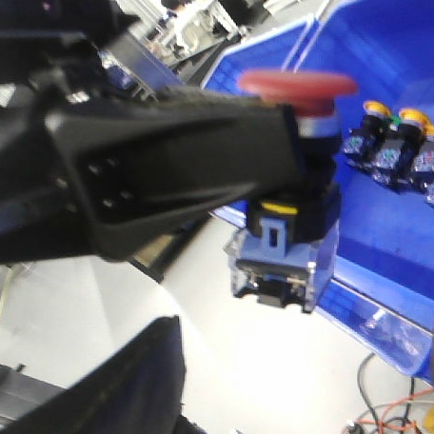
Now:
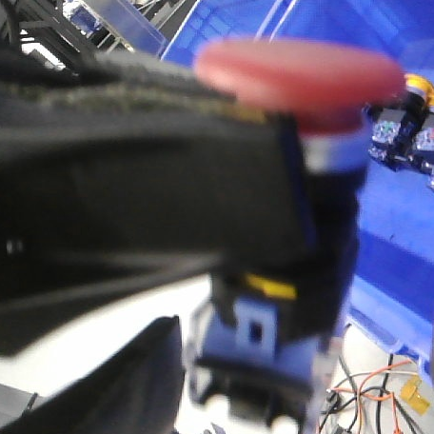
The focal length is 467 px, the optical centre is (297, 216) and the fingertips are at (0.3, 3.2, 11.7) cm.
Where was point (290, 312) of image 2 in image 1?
[294, 223]
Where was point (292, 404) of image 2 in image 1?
[297, 286]
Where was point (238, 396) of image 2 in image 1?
[262, 293]
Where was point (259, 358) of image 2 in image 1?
[275, 255]
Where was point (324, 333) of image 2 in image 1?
[316, 241]
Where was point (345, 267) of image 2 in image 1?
[329, 205]
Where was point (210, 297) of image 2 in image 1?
[245, 226]
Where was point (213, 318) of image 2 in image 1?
[247, 235]
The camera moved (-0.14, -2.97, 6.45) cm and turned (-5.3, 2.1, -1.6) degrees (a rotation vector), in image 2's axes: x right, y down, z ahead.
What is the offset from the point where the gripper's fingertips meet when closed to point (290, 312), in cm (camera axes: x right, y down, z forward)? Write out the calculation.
In image 1: (294, 223)
Lens distortion: small
Without the rotation = (294, 223) rotated by (5.3, -2.1, 1.6) degrees = (277, 179)
Parallax in y = 179 - 312 = -133 px
Pixels from centre = 179 - 216 = -37 px
Depth = (focal length * move down - pixels from centre * move ahead) / parallax = (467 * (-2.97) - (-37) * 6.45) / (-133) = (-1386.99 - (-238.65)) / (-133) = -1148.34 / (-133) = 8.6 cm
Right of the camera = (x - centre x) * depth / focal length = (290 - 297) * 8.6 / 467 = -0.1 cm
Down from the camera = (y - centre y) * depth / focal length = (312 - 216) * 8.6 / 467 = 1.8 cm
From the fingertips = (right, down, depth) - fingertips = (-0.1, 1.8, 8.6) - (0.3, 3.2, 11.7) = (-0.4, -1.4, -3.1) cm
Would closing now pinch that exact spot? no
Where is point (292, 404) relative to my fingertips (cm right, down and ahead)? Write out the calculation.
In image 1: (297, 286)
Lens distortion: small
Without the rotation = (297, 286) rotated by (5.3, -2.1, 1.6) degrees = (279, 242)
Parallax in y = 242 - 404 = -162 px
Pixels from centre = 242 - 216 = 26 px
Depth = (focal length * move down - pixels from centre * move ahead) / parallax = (467 * (-2.97) - 26 * 6.45) / (-162) = (-1386.99 - 167.7) / (-162) = -1554.69 / (-162) = 9.6 cm
Right of the camera = (x - centre x) * depth / focal length = (292 - 297) * 9.6 / 467 = -0.1 cm
Down from the camera = (y - centre y) * depth / focal length = (404 - 216) * 9.6 / 467 = 3.9 cm
From the fingertips = (right, down, depth) - fingertips = (-0.1, 3.9, 9.6) - (0.3, 3.2, 11.7) = (-0.4, 0.7, -2.1) cm
Would closing now pinch that exact spot? yes
